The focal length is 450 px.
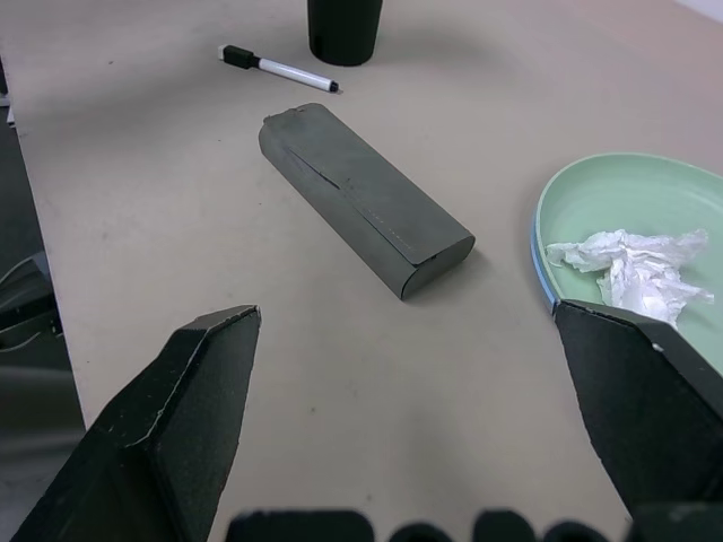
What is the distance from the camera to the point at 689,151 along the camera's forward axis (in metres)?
0.373

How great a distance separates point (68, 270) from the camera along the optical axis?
24.2 cm

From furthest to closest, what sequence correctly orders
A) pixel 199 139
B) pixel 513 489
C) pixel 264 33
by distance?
pixel 264 33 → pixel 199 139 → pixel 513 489

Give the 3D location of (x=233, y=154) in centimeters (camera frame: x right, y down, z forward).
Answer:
(-8.6, -8.3, 31.2)

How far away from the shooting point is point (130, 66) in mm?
364

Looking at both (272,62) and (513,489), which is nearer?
(513,489)

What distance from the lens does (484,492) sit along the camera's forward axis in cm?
19.1

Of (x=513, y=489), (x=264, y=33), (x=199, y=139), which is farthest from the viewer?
(x=264, y=33)

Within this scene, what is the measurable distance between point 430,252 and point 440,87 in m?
0.217

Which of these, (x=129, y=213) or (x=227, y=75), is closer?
(x=129, y=213)

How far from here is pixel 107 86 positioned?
34.5 centimetres

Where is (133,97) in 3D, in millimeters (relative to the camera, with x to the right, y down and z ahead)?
(-172, -135, 341)

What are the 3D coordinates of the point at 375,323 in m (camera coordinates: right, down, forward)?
(0.011, 0.028, 0.238)

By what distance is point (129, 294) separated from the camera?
0.236 metres

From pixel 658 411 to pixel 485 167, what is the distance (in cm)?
28.0

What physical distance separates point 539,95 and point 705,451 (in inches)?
15.82

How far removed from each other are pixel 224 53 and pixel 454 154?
0.214m

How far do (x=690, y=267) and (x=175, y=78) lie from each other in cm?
40.1

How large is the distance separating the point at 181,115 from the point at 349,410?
0.255 meters

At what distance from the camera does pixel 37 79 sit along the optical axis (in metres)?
0.343

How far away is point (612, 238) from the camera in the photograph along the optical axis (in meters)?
0.259

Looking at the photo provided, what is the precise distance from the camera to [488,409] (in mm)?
214

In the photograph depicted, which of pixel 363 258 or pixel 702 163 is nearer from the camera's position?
pixel 363 258
